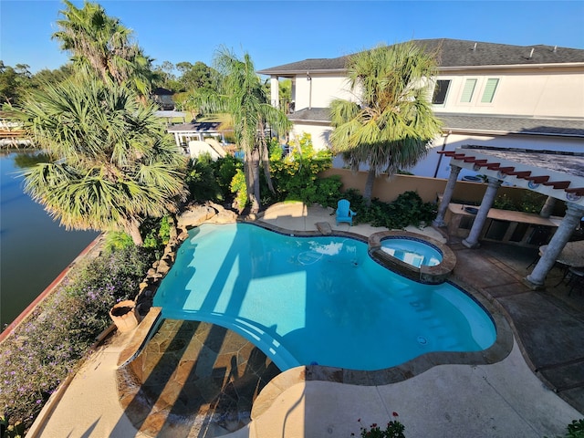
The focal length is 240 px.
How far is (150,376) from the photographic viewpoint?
494cm

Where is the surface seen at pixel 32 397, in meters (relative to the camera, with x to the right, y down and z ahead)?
(-4.70, 3.23, 4.27)

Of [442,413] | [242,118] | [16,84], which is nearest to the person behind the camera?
[442,413]

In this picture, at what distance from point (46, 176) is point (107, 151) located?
1425mm

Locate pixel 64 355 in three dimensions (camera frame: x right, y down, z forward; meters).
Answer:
(-4.54, 2.72, 4.70)

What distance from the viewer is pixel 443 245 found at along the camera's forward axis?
8.52 m

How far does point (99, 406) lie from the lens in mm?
4250

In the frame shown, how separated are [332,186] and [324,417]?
9.62m

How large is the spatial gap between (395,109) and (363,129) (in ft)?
4.44

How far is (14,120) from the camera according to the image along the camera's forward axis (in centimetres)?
538

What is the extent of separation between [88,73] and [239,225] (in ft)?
34.5

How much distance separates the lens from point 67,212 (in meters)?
5.83

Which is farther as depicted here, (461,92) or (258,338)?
(461,92)

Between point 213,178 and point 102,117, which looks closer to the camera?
point 102,117

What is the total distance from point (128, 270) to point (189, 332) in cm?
271

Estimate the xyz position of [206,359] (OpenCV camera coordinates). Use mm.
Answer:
(-1932, 3193, 5336)

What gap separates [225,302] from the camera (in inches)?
277

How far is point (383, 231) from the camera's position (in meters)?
9.86

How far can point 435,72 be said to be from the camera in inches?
338

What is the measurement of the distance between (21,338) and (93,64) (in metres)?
12.7

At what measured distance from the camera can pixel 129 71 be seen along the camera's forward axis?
12.6m

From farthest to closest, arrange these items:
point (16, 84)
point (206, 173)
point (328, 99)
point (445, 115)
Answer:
point (16, 84) > point (328, 99) > point (445, 115) > point (206, 173)

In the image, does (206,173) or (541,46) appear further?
(541,46)
